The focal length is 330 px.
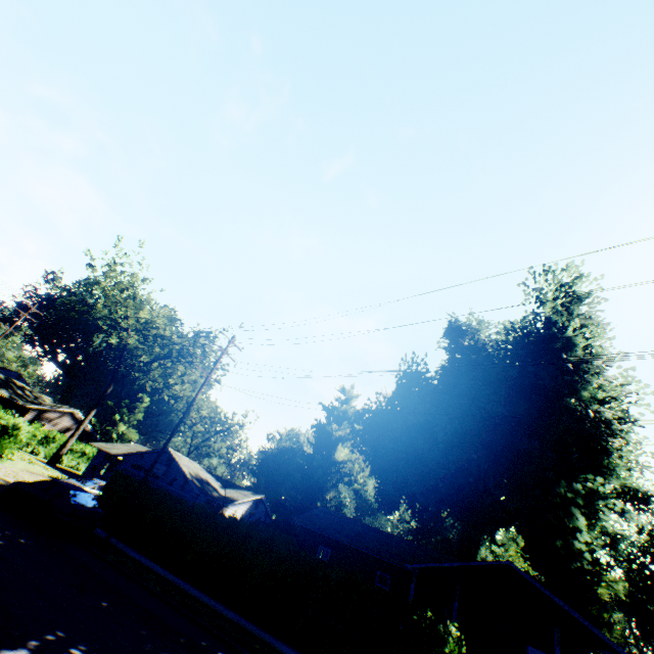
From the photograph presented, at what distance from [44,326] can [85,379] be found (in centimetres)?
1412

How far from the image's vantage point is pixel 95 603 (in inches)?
363

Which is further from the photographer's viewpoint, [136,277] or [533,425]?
[136,277]

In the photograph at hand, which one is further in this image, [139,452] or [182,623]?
[139,452]

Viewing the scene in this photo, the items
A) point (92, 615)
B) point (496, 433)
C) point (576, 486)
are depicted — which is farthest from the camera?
point (496, 433)

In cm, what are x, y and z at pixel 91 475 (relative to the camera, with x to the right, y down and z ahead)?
(-2746, 1733, 3812)

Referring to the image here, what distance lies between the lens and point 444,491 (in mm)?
26094

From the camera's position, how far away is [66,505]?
1392 cm

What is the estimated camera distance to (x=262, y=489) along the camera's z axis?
68.8 meters

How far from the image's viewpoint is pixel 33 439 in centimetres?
3906

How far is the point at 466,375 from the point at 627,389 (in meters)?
17.1

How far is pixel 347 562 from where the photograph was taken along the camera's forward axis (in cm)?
2602

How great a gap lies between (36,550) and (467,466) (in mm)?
28843

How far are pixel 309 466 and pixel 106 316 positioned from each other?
32.8 m

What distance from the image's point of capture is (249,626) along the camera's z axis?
12633 mm

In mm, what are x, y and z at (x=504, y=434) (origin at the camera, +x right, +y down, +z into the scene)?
(13089, 7959, 24141)

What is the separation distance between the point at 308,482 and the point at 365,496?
33.3 metres

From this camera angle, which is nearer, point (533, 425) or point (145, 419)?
point (533, 425)

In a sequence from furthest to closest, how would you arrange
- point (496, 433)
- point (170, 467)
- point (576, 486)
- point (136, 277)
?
point (136, 277), point (170, 467), point (496, 433), point (576, 486)

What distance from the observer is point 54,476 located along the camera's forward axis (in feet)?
96.8

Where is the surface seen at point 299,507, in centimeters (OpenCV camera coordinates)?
(-336, 2237, 4056)

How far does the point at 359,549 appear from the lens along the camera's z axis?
2638 cm

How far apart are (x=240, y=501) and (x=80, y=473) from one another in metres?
25.0
